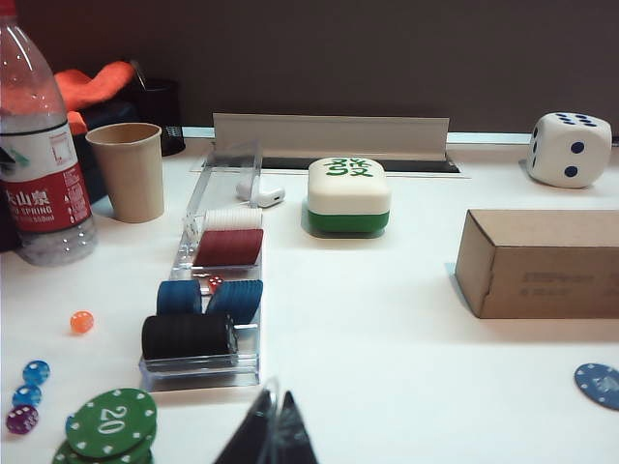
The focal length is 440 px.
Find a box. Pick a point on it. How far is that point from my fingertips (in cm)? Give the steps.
Where the fingertips would meet: at (274, 409), depth ~ 9.5 cm
Box: at (537, 263), depth ~ 32.9 cm
Forward = object depth - fingertip depth = 32.9 - 9.5 = 23.4 cm
Right of the fingertips ~ 17.3 cm
Down from the fingertips ~ -1.5 cm
Total distance = sqrt(forward**2 + right**2 + down**2) = sqrt(23.4**2 + 17.3**2 + (-1.5)**2) = 29.1 cm
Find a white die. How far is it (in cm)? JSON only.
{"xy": [570, 148], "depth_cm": 55.8}
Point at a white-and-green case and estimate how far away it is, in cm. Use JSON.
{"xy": [348, 196], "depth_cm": 43.4}
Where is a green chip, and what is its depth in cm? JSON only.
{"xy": [110, 423], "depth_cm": 20.0}
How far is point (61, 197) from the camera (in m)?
0.380
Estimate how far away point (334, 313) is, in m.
0.356
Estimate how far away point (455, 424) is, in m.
0.269
